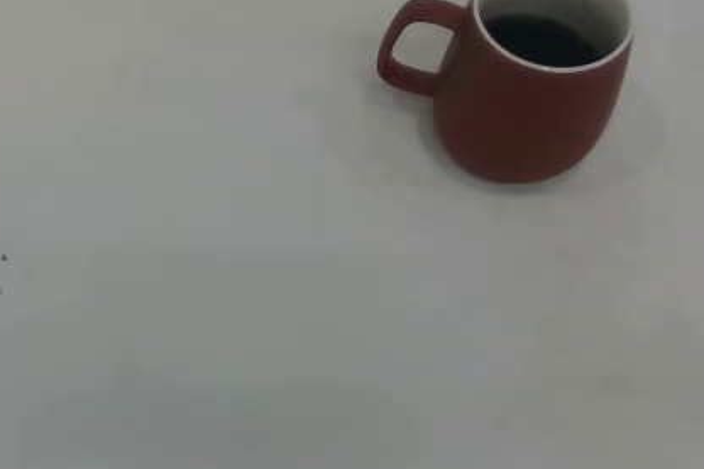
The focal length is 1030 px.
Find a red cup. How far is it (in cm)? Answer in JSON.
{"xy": [518, 121], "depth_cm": 52.7}
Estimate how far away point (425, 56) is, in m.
0.613
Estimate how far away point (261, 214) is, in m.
0.566
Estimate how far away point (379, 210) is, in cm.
56.6
